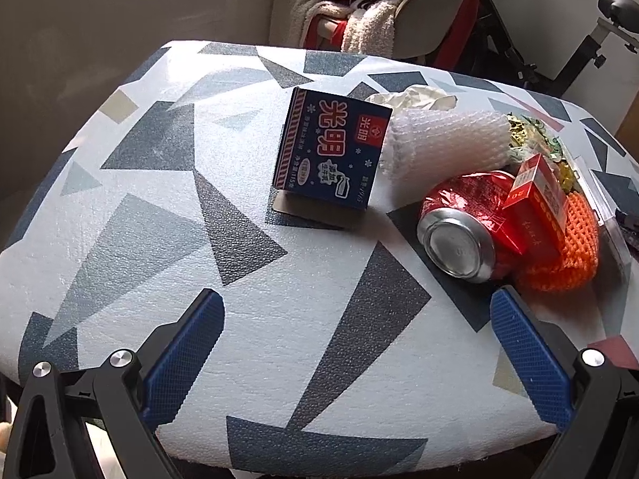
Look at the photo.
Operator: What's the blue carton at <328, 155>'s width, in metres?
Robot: 0.079 m
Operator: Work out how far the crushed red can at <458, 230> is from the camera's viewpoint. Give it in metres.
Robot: 0.217 m
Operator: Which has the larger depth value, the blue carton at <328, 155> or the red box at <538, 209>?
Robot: The blue carton
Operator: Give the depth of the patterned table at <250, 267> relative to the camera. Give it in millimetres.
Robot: 227 mm
